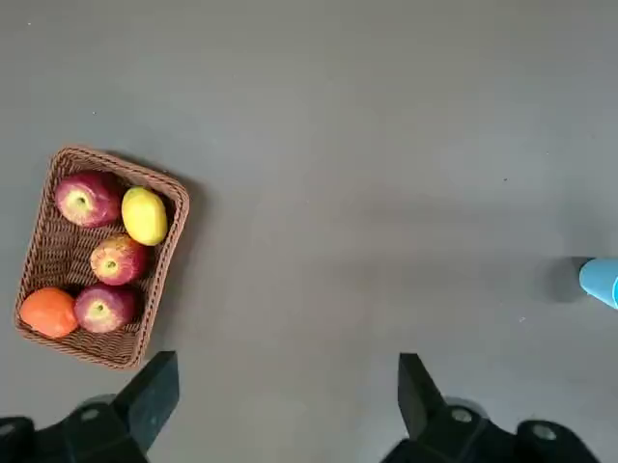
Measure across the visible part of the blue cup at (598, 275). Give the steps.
True size ≈ 6.1 cm
Opposite edges: (598, 258), (598, 299)
Apparent size = 299 - 258 = 41 px
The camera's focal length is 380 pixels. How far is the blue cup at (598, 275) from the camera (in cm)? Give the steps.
Distance = focal length × true size / apparent size = 380 × 6.1 / 41 = 56.5 cm
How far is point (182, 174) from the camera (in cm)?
56.6
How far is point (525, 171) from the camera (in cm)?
56.2
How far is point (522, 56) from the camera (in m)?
0.54
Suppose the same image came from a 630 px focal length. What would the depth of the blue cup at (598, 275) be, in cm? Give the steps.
Distance = focal length × true size / apparent size = 630 × 6.1 / 41 = 93.7 cm
